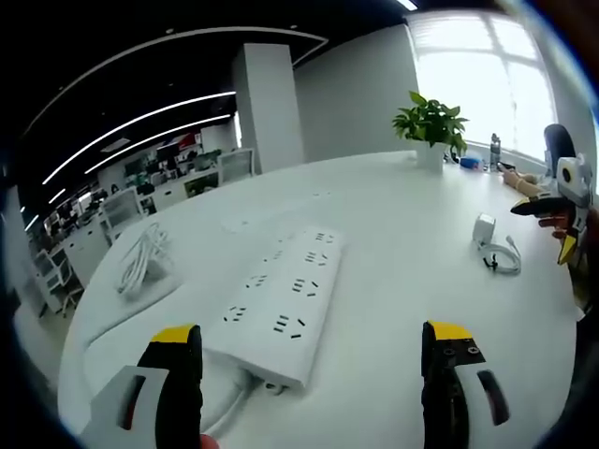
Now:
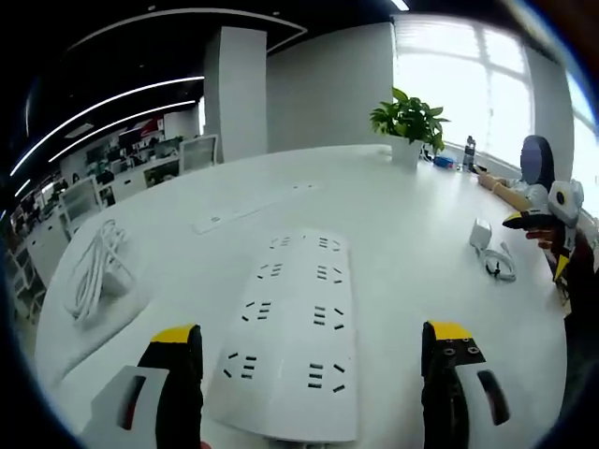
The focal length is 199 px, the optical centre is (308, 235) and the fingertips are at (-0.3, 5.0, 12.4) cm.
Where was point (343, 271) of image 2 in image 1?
[329, 257]
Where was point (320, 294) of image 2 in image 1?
[304, 271]
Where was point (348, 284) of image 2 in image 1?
[333, 270]
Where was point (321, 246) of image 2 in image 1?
[317, 239]
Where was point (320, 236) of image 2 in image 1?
[319, 231]
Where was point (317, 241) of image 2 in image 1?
[315, 236]
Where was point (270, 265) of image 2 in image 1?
[274, 252]
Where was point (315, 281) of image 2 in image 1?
[303, 263]
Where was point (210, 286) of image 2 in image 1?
[230, 271]
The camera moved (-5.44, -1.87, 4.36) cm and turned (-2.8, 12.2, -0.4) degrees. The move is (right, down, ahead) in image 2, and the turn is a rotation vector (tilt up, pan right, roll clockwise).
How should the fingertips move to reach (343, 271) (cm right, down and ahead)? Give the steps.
Same point in image 1: (329, 257)
Lens distortion: small
With the camera's turn undone = (329, 257) rotated by (2.8, -12.2, 0.4) degrees = (286, 247)
Parallax in x = 286 - 343 = -57 px
Pixels from centre = 286 - 308 = -22 px
Depth = (focal length * move right - pixels from centre * move ahead) / parallax = (199 * (-5.44) - (-22) * 4.36) / (-57) = (-1082.56 - (-95.92)) / (-57) = -986.64 / (-57) = 17.3 cm
Right of the camera = (x - centre x) * depth / focal length = (343 - 308) * 17.3 / 199 = 3.0 cm
Down from the camera = (y - centre y) * depth / focal length = (271 - 235) * 17.3 / 199 = 3.1 cm
From the fingertips = (right, down, depth) - fingertips = (3.0, 3.1, 17.3) - (-0.3, 5.0, 12.4) = (3.3, -1.9, 4.9) cm
Between the fingers? no
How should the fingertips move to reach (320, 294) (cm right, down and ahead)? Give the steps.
Same point in image 1: (304, 271)
Lens distortion: small
With the camera's turn undone = (304, 271) rotated by (2.8, -12.2, 0.4) degrees = (261, 262)
Parallax in x = 261 - 320 = -59 px
Pixels from centre = 261 - 308 = -47 px
Depth = (focal length * move right - pixels from centre * move ahead) / parallax = (199 * (-5.44) - (-47) * 4.36) / (-59) = (-1082.56 - (-204.92)) / (-59) = -877.64 / (-59) = 14.9 cm
Right of the camera: about 1.0 cm
Down from the camera: about 4.5 cm
From the fingertips = (right, down, depth) - fingertips = (1.0, 4.5, 14.9) - (-0.3, 5.0, 12.4) = (1.3, -0.5, 2.5) cm
Between the fingers? no
